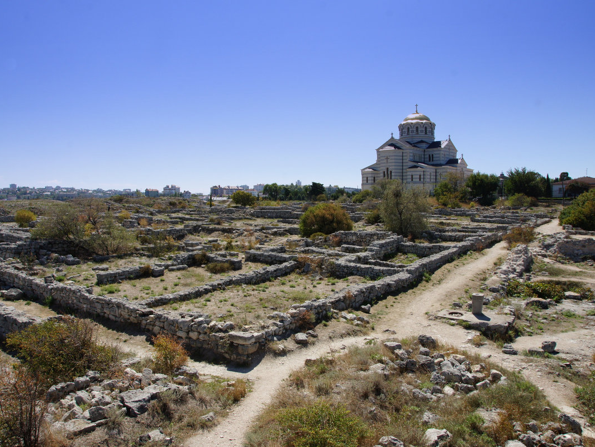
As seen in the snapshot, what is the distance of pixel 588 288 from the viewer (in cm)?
1493

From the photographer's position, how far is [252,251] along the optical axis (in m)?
20.3

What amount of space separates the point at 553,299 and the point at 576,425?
958 cm

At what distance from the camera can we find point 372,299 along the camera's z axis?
44.6ft

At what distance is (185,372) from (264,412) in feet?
7.19

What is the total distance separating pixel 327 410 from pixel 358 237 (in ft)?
62.4

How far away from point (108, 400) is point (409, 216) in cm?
2388

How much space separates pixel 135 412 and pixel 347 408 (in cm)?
356

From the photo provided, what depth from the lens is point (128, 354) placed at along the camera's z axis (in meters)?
8.66

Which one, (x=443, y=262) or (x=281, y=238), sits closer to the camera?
(x=443, y=262)

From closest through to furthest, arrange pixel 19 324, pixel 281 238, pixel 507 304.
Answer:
pixel 19 324 → pixel 507 304 → pixel 281 238

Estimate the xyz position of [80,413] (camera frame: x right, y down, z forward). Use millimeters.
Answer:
(-3587, 3126, 5951)

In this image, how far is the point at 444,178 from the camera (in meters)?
69.7

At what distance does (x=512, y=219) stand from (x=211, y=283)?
3428 cm

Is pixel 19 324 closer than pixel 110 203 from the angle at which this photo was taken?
Yes

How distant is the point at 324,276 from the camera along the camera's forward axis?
16899 millimetres

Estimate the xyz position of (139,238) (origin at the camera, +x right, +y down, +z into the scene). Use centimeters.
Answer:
(-1060, 98, 2440)

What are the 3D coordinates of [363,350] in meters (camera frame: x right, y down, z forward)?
(1.57, 3.00, 8.78)

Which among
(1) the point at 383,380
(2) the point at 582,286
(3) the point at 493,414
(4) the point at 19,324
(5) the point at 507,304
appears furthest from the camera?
(2) the point at 582,286

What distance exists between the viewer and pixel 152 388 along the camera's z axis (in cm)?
674

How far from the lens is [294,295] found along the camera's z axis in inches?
518

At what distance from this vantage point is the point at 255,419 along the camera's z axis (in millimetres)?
6297
